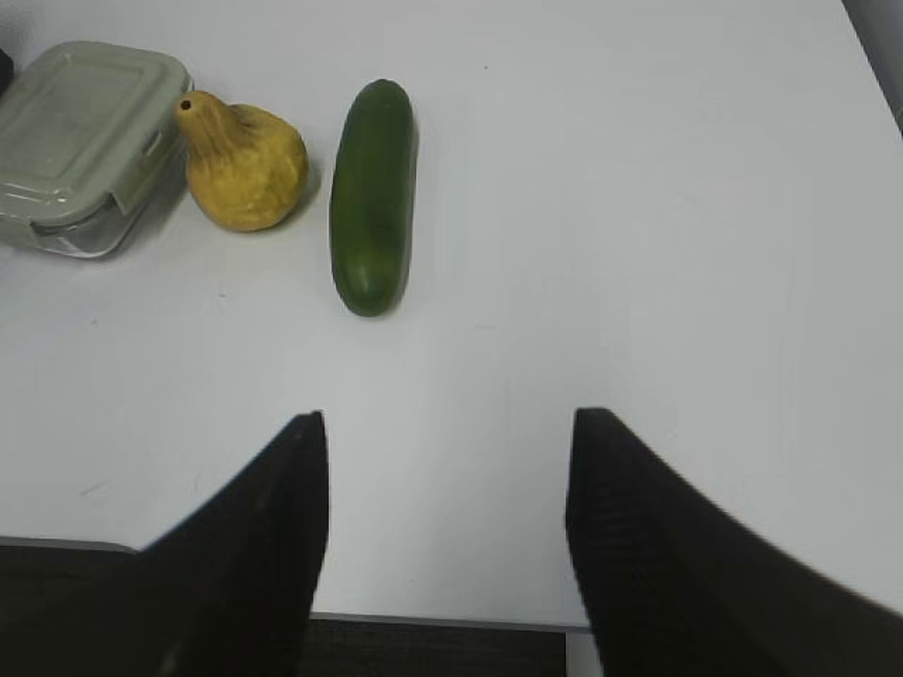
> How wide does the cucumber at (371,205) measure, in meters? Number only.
0.049
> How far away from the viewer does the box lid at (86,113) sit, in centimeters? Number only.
37.9
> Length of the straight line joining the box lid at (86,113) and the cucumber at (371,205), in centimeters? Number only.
16.1
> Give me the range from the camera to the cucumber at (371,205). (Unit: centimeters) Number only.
38.3
